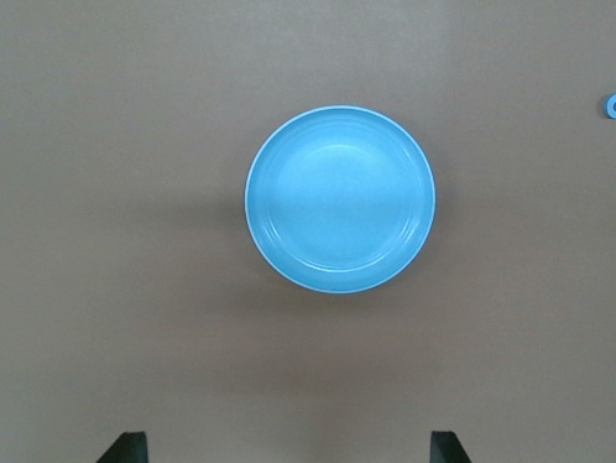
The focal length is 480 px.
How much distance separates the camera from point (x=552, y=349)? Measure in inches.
22.2 inches

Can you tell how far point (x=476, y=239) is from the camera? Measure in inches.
20.9 inches

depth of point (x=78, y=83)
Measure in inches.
19.5 inches

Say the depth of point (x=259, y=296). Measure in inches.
21.7 inches

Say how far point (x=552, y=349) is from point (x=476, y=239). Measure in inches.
6.9 inches

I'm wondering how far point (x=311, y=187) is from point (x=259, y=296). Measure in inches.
5.5 inches

